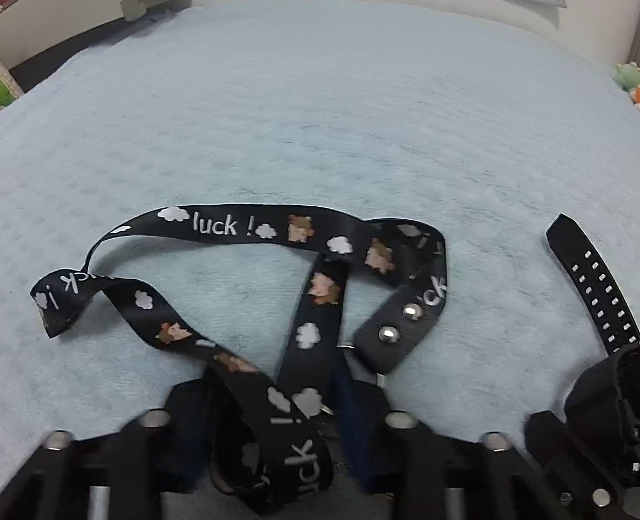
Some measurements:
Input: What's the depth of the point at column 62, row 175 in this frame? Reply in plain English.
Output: I'd say 19.4 cm.
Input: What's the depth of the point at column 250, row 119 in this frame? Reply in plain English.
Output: I'd say 22.5 cm.
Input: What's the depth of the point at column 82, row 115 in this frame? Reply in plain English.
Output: I'd say 26.4 cm.
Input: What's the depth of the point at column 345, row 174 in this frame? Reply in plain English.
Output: I'd say 18.2 cm.
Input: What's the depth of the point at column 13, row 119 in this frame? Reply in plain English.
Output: I'd say 30.6 cm.
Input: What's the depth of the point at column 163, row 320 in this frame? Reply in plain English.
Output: I'd say 11.8 cm.
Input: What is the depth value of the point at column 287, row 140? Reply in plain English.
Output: Its depth is about 20.4 cm.
